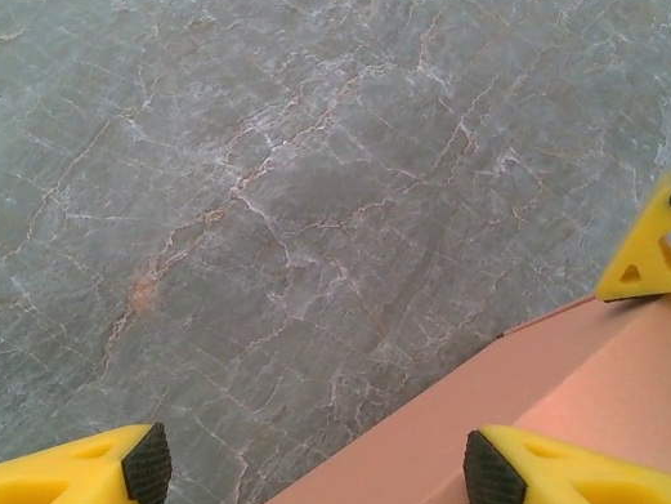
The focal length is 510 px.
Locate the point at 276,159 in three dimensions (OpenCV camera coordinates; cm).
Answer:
(-2.9, -4.4, 24.3)

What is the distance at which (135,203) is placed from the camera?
0.210 m

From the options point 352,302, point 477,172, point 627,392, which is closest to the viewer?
point 627,392

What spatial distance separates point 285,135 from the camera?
0.251 metres

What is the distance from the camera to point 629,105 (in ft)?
1.161

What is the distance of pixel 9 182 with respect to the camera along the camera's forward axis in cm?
19.7

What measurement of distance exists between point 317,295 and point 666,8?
1.359 feet

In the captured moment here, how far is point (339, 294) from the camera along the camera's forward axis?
0.222 meters

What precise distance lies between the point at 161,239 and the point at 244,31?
134mm

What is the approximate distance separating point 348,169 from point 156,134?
93mm

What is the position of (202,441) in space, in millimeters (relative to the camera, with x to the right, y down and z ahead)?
(-48, 68, 179)

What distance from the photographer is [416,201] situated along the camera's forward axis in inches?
10.17

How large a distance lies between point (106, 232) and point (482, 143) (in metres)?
0.205

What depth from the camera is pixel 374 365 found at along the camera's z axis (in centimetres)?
21.2

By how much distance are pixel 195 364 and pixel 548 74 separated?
0.293 m

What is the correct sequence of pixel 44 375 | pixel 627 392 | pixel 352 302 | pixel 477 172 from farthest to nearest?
1. pixel 477 172
2. pixel 352 302
3. pixel 44 375
4. pixel 627 392

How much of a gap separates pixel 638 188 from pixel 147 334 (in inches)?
11.61

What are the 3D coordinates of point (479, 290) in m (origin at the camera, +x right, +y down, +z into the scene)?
(0.069, 0.019, 0.246)

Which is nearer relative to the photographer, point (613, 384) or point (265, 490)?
point (613, 384)

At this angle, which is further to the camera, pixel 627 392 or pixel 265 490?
pixel 265 490

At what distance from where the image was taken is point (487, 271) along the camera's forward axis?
0.253m

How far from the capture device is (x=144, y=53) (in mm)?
246
